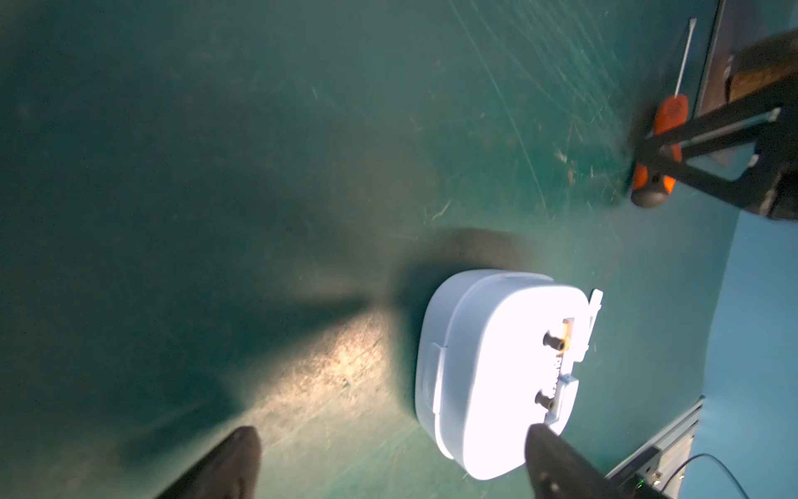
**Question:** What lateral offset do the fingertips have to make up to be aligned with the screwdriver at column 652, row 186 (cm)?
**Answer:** 19.6 centimeters right.

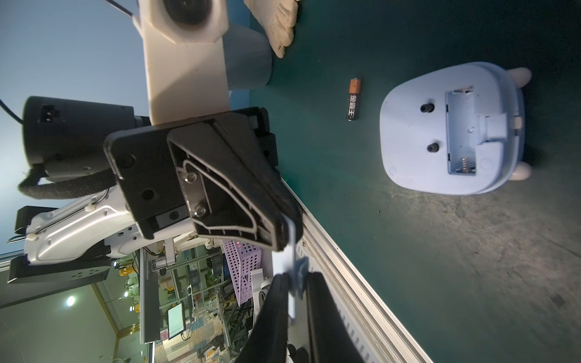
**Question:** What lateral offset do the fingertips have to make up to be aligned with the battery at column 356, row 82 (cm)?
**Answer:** 7.4 centimeters right.

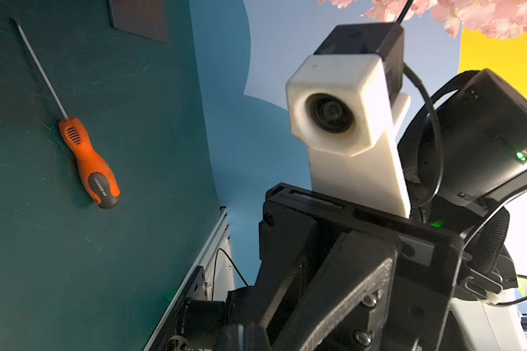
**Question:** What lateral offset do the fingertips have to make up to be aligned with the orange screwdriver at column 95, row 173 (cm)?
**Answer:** 13.2 centimeters left.

